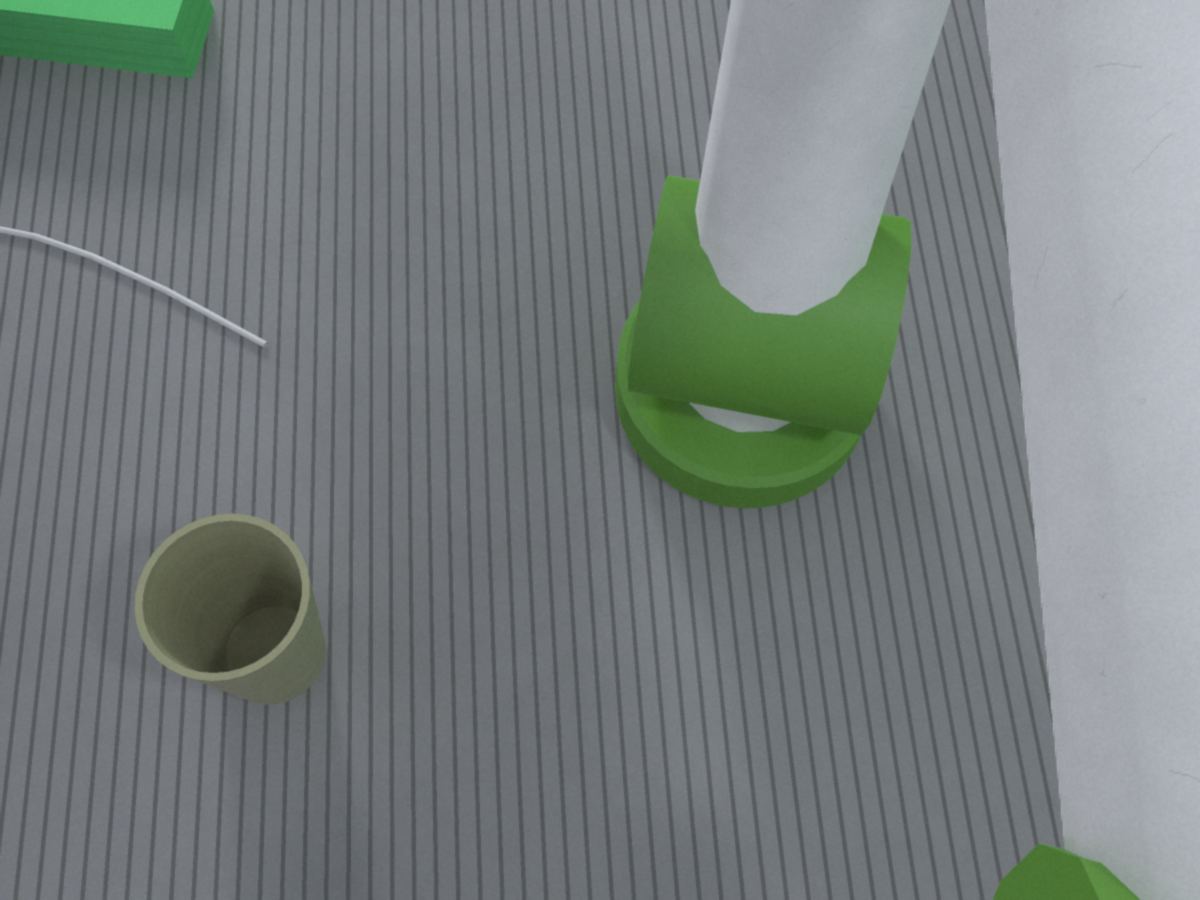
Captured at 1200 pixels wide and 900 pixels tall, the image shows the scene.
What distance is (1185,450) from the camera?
196mm

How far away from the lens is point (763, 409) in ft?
1.794

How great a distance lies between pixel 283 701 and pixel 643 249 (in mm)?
293

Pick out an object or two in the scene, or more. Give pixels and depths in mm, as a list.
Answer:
- cup [232,609]: 574 mm

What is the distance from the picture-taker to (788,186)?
0.461 meters

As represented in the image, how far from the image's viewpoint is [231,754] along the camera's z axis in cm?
56.7

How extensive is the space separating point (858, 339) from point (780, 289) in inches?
1.52

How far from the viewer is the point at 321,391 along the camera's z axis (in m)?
0.638

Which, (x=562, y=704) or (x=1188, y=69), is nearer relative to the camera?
(x=1188, y=69)

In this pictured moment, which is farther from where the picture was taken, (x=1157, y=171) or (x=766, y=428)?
(x=766, y=428)

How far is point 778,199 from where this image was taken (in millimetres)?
467

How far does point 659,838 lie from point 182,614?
8.92 inches

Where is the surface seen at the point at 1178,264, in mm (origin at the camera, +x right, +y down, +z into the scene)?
(90, -29, 198)

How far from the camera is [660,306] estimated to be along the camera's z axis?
0.516 metres

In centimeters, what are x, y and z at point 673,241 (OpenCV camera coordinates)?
(3.0, -8.4, 51.5)

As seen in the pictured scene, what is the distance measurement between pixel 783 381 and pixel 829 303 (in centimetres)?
3.8

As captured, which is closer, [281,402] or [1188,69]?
[1188,69]

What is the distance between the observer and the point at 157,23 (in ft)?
2.221
